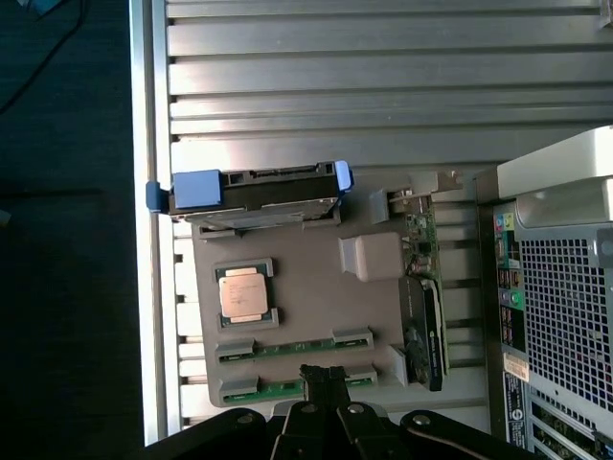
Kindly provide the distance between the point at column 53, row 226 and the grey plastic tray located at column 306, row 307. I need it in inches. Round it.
About 47 inches
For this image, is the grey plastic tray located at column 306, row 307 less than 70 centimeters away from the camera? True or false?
True
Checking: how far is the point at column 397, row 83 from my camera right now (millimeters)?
About 389 millimeters
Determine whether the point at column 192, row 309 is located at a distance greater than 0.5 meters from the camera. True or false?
False
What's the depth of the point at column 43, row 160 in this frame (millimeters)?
About 1226 millimeters
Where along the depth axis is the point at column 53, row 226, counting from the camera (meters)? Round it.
About 1.21 meters
